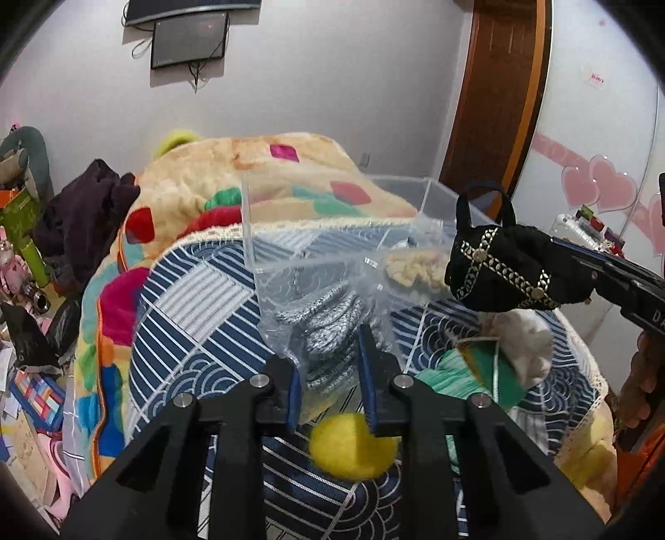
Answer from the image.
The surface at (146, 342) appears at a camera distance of 0.17 m.
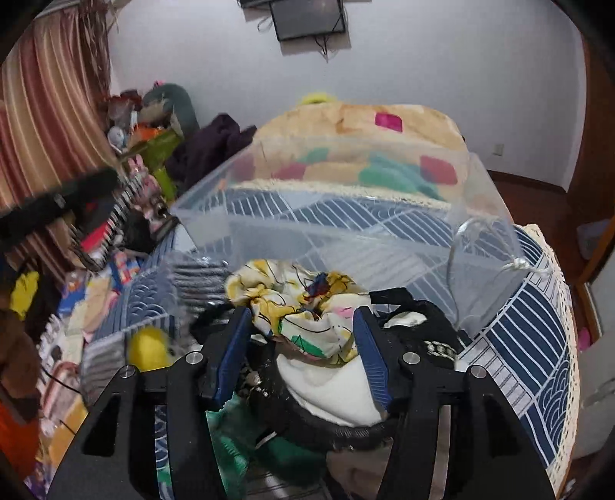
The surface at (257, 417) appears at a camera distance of 0.09 m.
